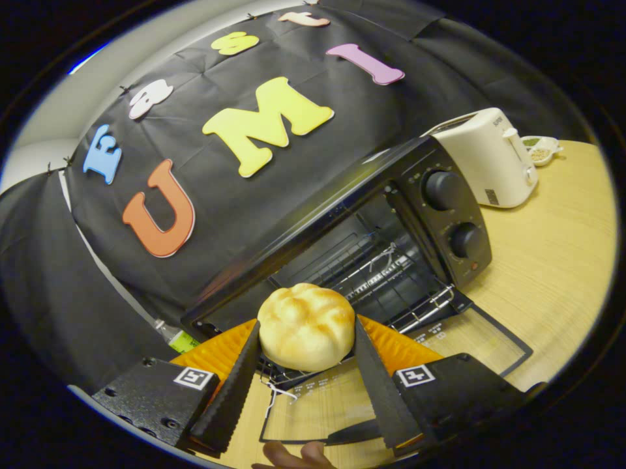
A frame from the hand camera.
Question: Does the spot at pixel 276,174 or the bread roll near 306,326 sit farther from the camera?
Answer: The spot at pixel 276,174

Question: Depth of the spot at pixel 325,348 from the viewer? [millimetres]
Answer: 105 millimetres

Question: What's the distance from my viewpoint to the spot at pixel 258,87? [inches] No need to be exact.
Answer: 22 inches

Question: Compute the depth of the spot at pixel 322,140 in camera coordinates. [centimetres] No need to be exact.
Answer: 55 centimetres

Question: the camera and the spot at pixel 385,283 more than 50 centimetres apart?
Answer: No

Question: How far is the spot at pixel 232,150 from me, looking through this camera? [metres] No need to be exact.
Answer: 0.57 metres

